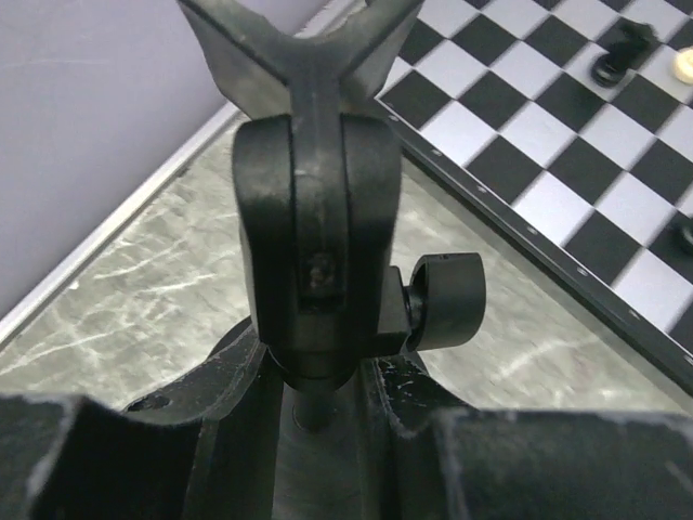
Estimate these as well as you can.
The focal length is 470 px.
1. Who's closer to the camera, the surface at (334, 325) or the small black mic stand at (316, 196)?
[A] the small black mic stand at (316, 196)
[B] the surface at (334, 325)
A
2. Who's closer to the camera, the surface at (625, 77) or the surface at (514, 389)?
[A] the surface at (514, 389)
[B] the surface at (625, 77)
A
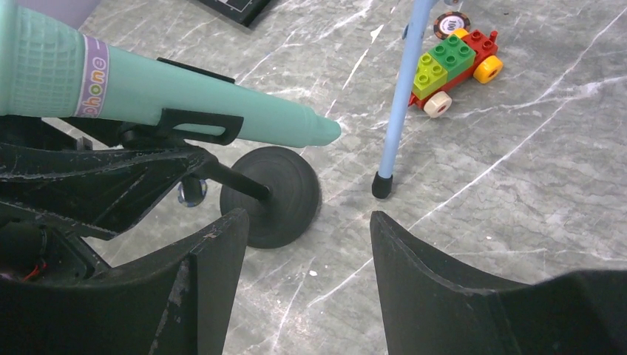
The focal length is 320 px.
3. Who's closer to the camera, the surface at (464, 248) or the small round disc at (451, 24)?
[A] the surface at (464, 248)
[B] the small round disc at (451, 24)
A
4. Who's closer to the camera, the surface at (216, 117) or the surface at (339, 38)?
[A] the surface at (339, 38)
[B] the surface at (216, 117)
B
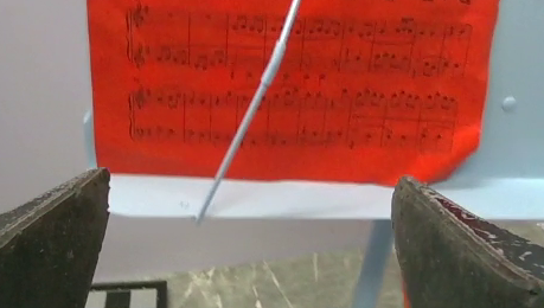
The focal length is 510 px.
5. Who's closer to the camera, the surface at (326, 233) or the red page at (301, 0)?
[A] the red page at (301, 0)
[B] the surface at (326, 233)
A
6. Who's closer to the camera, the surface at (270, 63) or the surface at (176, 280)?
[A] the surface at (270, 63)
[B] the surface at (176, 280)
A
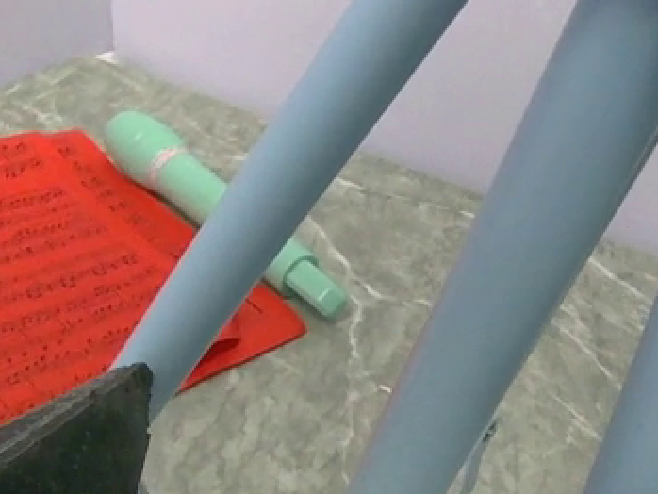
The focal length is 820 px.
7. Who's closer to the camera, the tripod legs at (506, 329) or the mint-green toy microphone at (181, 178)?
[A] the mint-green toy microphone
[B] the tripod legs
B
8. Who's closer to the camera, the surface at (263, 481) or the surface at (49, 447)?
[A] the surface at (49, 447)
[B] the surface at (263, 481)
A
